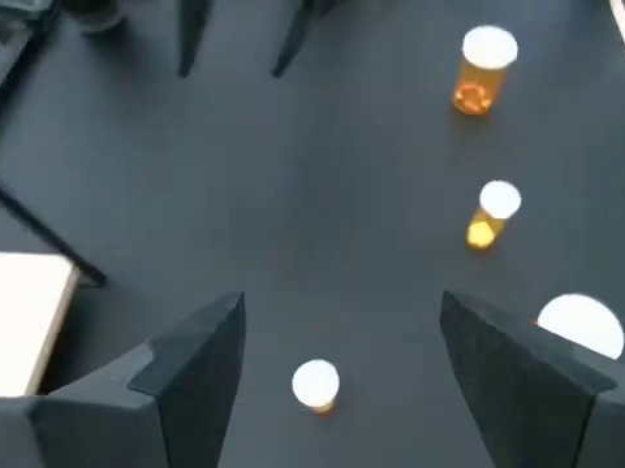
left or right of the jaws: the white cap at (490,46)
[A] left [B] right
[B]

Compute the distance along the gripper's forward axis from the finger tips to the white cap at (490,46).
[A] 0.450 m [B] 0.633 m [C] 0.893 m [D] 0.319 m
[D]

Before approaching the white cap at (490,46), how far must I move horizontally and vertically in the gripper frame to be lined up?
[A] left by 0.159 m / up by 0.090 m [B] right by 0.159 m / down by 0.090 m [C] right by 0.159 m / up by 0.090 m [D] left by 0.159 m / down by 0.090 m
[C]

